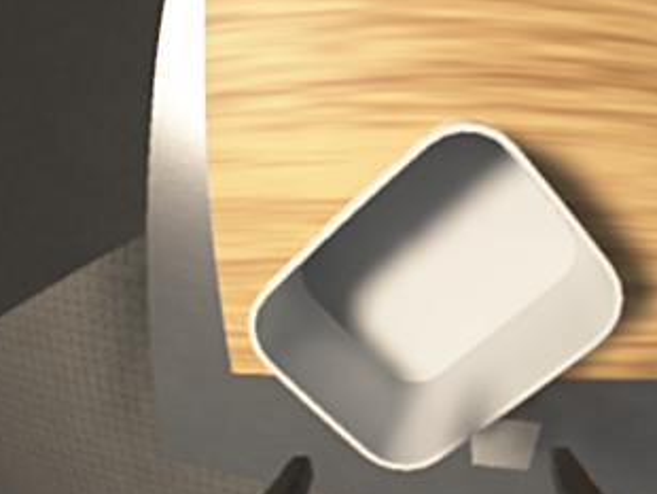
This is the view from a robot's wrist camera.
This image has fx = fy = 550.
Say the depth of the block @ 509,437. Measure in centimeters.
28.6
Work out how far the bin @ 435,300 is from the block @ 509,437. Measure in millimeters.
91
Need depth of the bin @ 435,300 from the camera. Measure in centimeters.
30.6
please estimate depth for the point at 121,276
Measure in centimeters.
110.8
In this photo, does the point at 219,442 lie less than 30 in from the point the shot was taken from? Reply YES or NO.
YES
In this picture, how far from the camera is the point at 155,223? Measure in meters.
0.336
